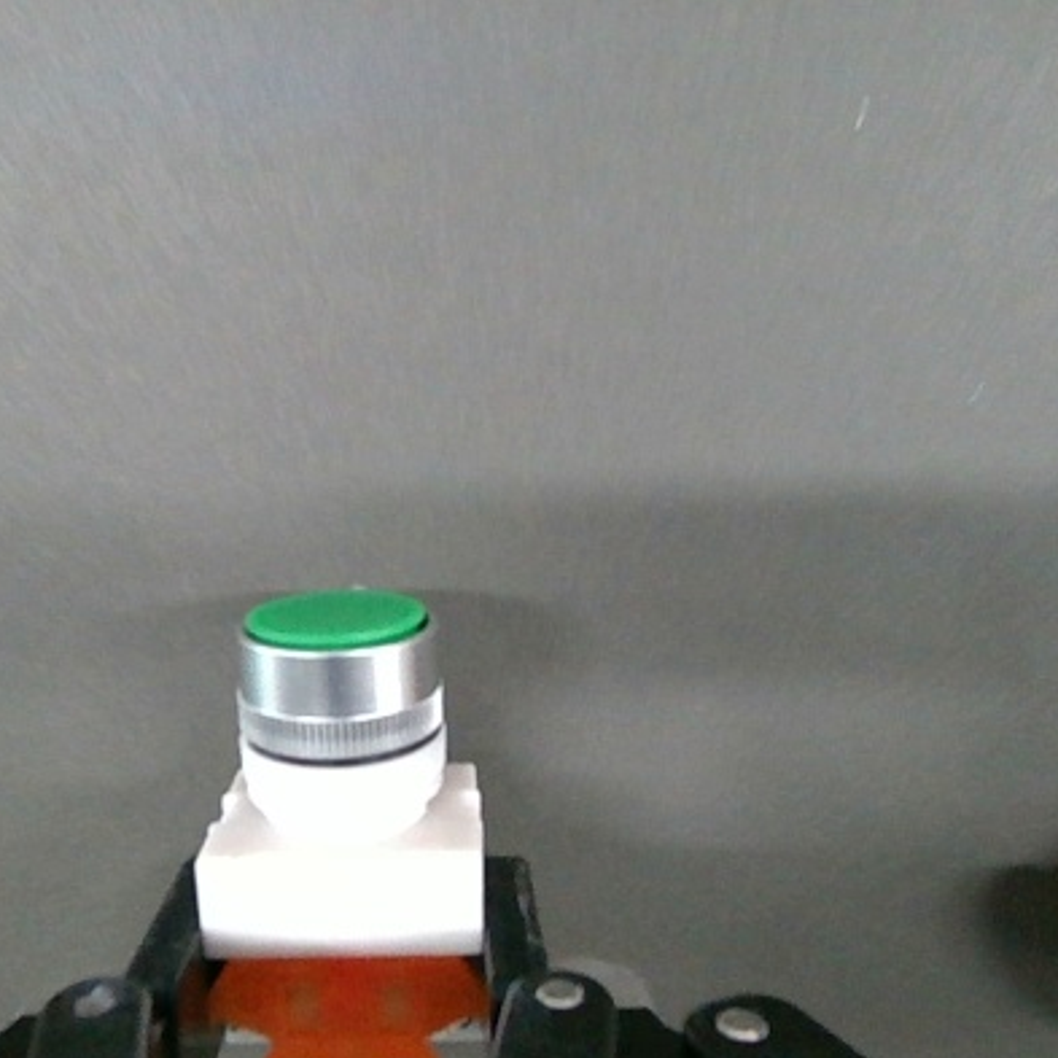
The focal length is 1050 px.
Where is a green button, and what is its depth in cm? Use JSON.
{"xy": [340, 617], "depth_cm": 14.7}
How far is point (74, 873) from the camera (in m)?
0.183
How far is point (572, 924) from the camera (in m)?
0.182
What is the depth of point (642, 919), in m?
0.182
